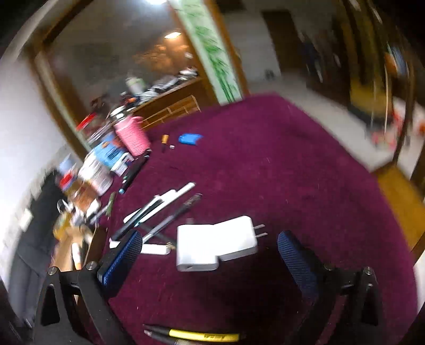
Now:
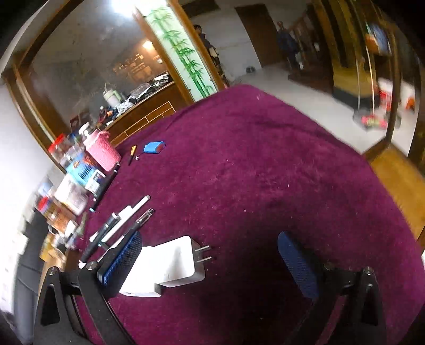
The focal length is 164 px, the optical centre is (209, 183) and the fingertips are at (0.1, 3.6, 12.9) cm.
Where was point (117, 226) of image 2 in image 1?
[158, 208]
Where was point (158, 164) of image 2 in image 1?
[199, 154]
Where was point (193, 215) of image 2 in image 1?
[242, 202]
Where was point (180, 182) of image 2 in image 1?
[225, 174]
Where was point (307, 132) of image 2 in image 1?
[331, 147]
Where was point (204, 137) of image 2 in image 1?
[242, 137]
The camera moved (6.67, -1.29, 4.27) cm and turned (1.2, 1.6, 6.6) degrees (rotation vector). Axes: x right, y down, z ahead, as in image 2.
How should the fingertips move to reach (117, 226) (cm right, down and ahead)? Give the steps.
In image 1: (158, 208)
Lens distortion: too large to triangulate
Estimated depth ≈ 25.1 cm
Right of the camera ≈ -16.6 cm
Down from the camera ≈ 7.8 cm
From the fingertips = (right, down, depth) − fingertips = (-16.6, 7.8, 25.1) − (0.1, 3.6, 12.9) = (-16.7, 4.2, 12.2) cm
Between the fingers? no
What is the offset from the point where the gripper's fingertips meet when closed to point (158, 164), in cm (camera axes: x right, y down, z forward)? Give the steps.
In image 1: (199, 154)
Lens distortion: small
With the camera's turn undone = (199, 154) rotated by (-1.2, -1.6, -6.6) degrees = (191, 159)
Parallax in x = 191 − 158 = 33 px
Pixels from centre = 191 − 209 = -18 px
Depth = (focal length × move right − pixels from centre × move ahead) / parallax = (164 × 6.67 − (-18) × 4.27) / 33 = (1093.88 − (-76.86)) / 33 = 1170.74 / 33 = 35.5 cm
Right of the camera ≈ -11.5 cm
Down from the camera ≈ -4.3 cm
From the fingertips = (right, down, depth) − fingertips = (-11.5, -4.3, 35.5) − (0.1, 3.6, 12.9) = (-11.6, -7.9, 22.6) cm
Between the fingers? no
